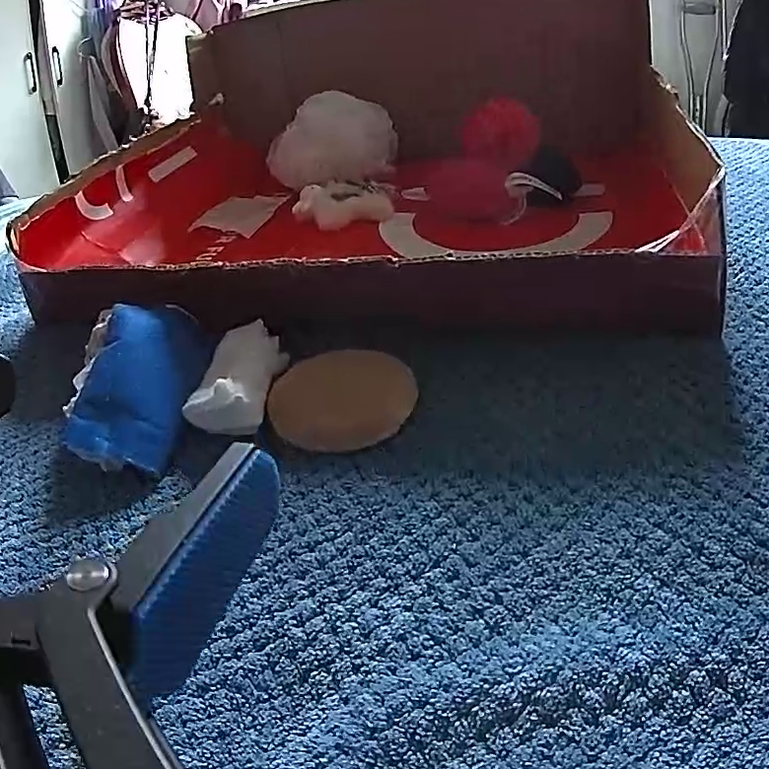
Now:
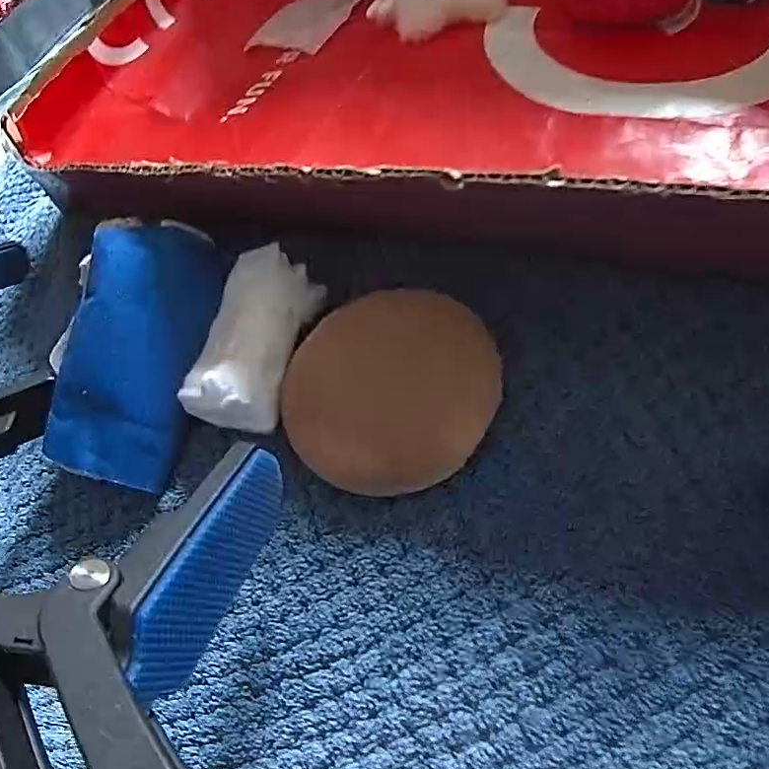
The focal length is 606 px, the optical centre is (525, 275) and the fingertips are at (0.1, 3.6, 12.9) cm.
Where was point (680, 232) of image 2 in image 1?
[523, 295]
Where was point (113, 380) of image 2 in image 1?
[131, 391]
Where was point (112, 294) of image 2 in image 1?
[130, 341]
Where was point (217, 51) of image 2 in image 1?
[167, 227]
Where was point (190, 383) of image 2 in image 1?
[194, 398]
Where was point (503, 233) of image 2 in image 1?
[414, 309]
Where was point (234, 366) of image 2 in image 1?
[235, 381]
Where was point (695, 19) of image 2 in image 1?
[523, 214]
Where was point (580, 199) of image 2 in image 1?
[465, 271]
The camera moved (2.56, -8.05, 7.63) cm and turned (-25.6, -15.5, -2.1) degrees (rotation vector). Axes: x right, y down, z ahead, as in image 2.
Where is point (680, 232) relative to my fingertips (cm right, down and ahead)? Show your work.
In image 1: (523, 295)
Lens distortion: small
Without the rotation = (523, 295) rotated by (25.6, 15.5, 2.1) degrees = (706, 5)
Shift in y = 5 - 232 = -227 px
Pixels from centre = 5 - 275 = -270 px
Depth = (focal length * move down - pixels from centre * move ahead) / shift = (606 * (-8.05) - (-270) * 7.63) / (-227) = (-4878.3 - (-2060.1)) / (-227) = -2818.2 / (-227) = 12.4 cm
Right of the camera = (x - centre x) * depth / focal length = (680 - 525) * 12.4 / 606 = 3.2 cm
Down from the camera = (y - centre y) * depth / focal length = (232 - 275) * 12.4 / 606 = -0.9 cm
Offset = (right, down, depth) - fingertips = (3.2, -0.9, 12.4) - (0.1, 3.6, 12.9) = (3.1, -4.5, -0.5) cm
Would closing now pinch that exact spot? no
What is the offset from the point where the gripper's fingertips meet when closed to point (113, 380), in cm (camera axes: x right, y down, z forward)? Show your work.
In image 1: (131, 391)
Lens distortion: significant, but it mostly cancels in the depth
Without the rotation = (131, 391) rotated by (25.6, 15.5, 2.1) degrees = (331, 106)
Shift in y = 106 - 380 = -274 px
Pixels from centre = 106 - 275 = -169 px
Depth = (focal length * move down - pixels from centre * move ahead) / shift = (606 * (-8.05) - (-169) * 7.63) / (-274) = (-4878.3 - (-1289.47)) / (-274) = -3588.83 / (-274) = 13.1 cm
Right of the camera ~ -10.8 cm
Down from the camera ~ 2.7 cm
Offset = (right, down, depth) - fingertips = (-10.8, 2.7, 13.1) - (0.1, 3.6, 12.9) = (-10.9, -0.9, 0.2) cm
Would closing now pinch that exact spot? no
